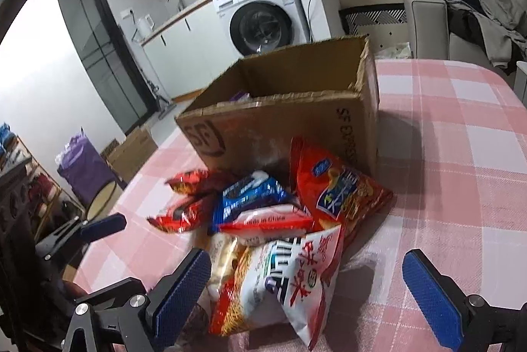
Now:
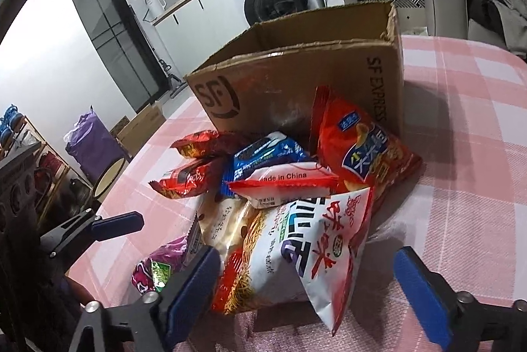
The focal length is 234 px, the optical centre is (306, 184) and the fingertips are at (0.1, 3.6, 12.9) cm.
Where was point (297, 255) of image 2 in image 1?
[278, 288]
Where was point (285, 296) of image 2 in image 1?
[270, 320]
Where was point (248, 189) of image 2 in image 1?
[236, 230]
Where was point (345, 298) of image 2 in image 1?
[319, 321]
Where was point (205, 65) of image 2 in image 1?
[193, 107]
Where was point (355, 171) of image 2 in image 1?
[328, 211]
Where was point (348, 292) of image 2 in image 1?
[322, 316]
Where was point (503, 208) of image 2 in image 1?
[469, 233]
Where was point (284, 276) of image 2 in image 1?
[268, 304]
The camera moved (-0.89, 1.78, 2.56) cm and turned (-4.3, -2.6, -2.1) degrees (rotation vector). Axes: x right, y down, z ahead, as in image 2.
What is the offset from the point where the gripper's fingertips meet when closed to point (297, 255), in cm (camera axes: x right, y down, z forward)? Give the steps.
Match in image 1: (278, 288)
Lens distortion: too large to triangulate
Depth by eye ≈ 11.0 cm
Right of the camera = (x - centre x) · depth / focal length = (297 - 306) · 11.0 / 234 = -0.4 cm
Down from the camera = (y - centre y) · depth / focal length = (255 - 184) · 11.0 / 234 = 3.3 cm
Offset = (right, down, depth) - fingertips = (-0.4, 3.3, 11.0) - (0.1, 3.6, 12.9) = (-0.5, -0.3, -1.9) cm
Would the fingertips close on that exact spot? yes
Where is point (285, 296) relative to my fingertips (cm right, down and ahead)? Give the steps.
Match in image 1: (270, 320)
Lens distortion: too large to triangulate
Depth by eye ≈ 12.4 cm
Right of the camera ≈ -1.2 cm
Down from the camera ≈ 6.4 cm
Offset = (right, down, depth) - fingertips = (-1.2, 6.4, 12.4) - (0.1, 3.6, 12.9) = (-1.3, 2.8, -0.5) cm
Would the fingertips close on that exact spot? no
